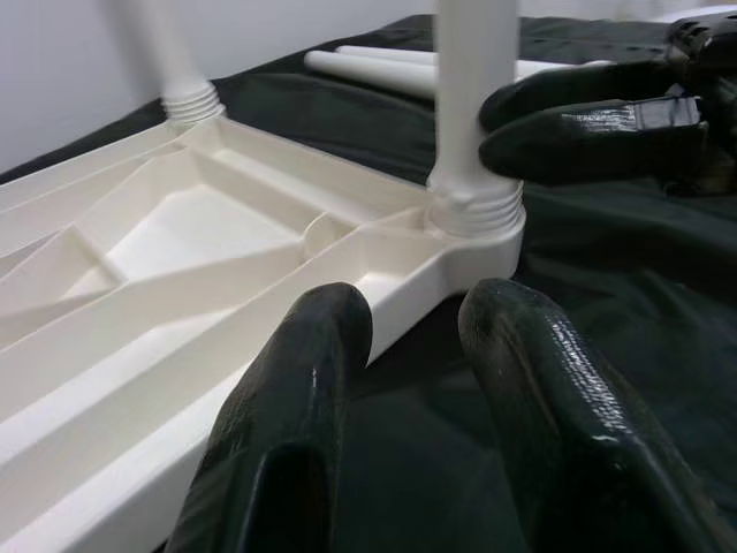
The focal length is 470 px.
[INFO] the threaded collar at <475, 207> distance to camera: 8 inches
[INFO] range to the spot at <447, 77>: 8 inches
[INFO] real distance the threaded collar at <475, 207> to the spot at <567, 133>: 2 inches
